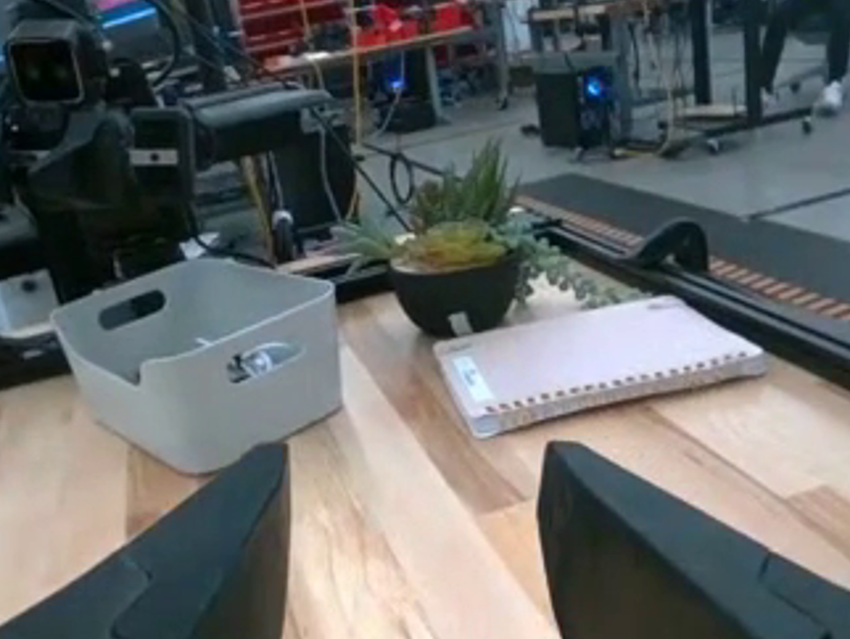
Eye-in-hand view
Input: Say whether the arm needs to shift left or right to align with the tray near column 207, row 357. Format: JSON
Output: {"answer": "left"}
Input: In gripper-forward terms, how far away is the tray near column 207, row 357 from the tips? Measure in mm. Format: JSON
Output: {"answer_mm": 368}
